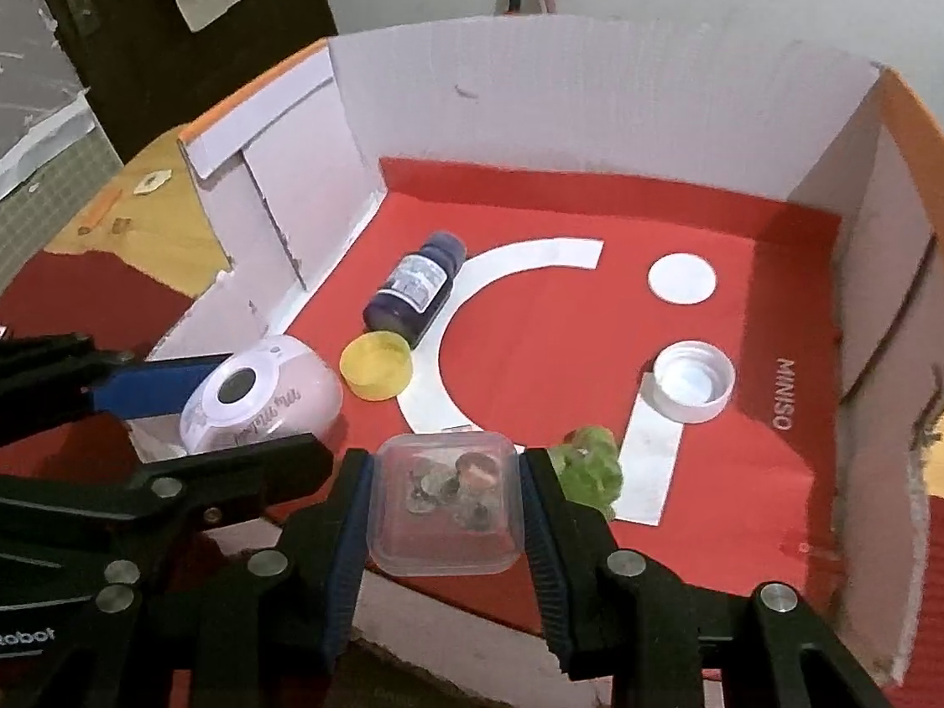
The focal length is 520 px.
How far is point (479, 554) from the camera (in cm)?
10.4
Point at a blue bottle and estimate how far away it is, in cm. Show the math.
Position in the image: (415, 291)
Edges: (393, 270), (443, 304)
Apparent size = √((443 − 393)² + (304 − 270)²) = 60 px
Physical size ≈ 2.7 cm
Distance from the camera = focal length × physical size ÷ apparent size = 520 × 2.7 ÷ 60 = 23.4 cm
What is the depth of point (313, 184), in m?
0.266
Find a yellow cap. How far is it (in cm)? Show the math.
Position in the image: (373, 362)
Edges: (375, 331), (375, 400)
Apparent size = 400 − 331 = 69 px
Physical size ≈ 3.0 cm
Distance from the camera = focal length × physical size ÷ apparent size = 520 × 3.0 ÷ 69 = 22.6 cm
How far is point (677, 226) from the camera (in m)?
0.238
